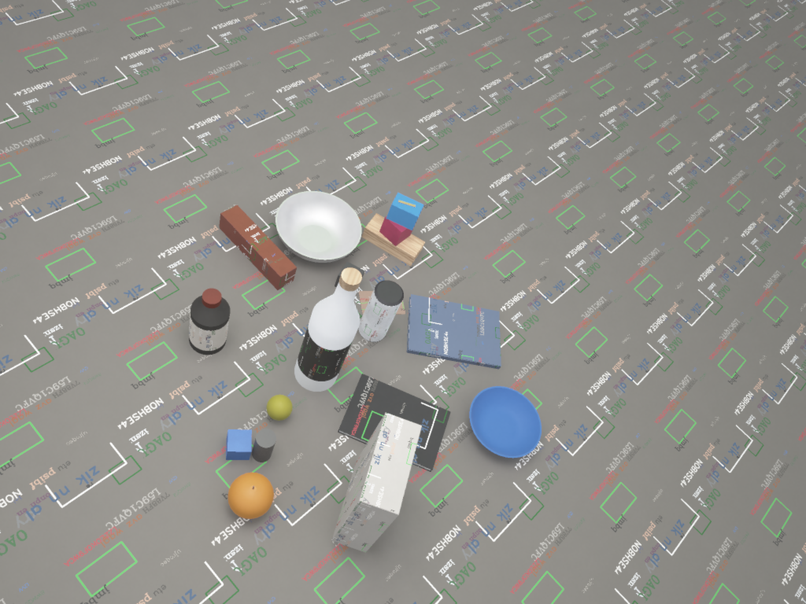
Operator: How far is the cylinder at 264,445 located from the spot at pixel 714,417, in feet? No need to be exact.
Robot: 3 feet
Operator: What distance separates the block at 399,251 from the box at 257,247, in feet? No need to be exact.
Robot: 1 foot
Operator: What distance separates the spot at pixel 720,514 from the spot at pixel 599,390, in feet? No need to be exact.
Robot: 1 foot
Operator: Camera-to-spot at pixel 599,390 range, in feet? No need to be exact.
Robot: 5 feet
